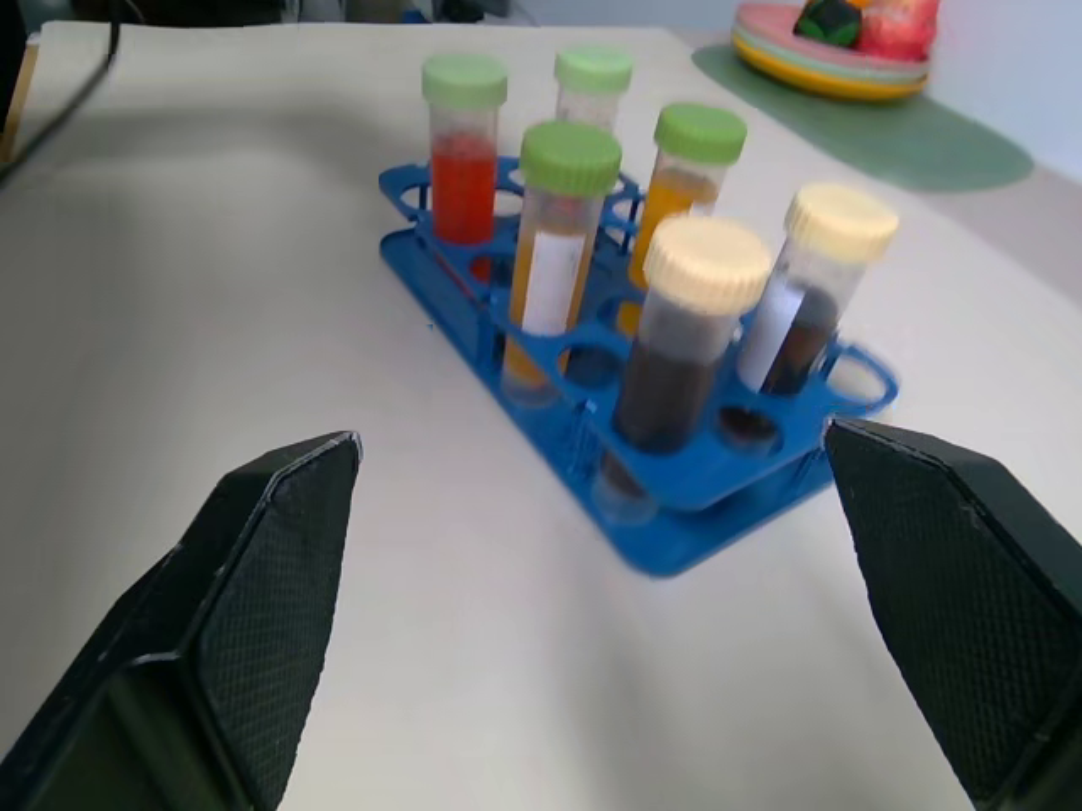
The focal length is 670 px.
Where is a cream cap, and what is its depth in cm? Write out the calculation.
Location: (707, 262)
Edge pixels: (650, 245), (765, 283)
Apparent span = √((765 - 650)² + (283 - 245)²) = 121 px
True span ≈ 3.3 cm
Distance = focal length · true span / apparent span = 670 · 3.3 / 121 = 18.3 cm
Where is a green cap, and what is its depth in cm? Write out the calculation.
Location: (568, 159)
Edge pixels: (521, 153), (620, 164)
Apparent span = √((620 - 521)² + (164 - 153)²) = 100 px
True span ≈ 3.3 cm
Distance = focal length · true span / apparent span = 670 · 3.3 / 100 = 22.1 cm
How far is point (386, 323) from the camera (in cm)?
32.4
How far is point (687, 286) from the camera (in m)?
0.178
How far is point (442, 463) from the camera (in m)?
0.268
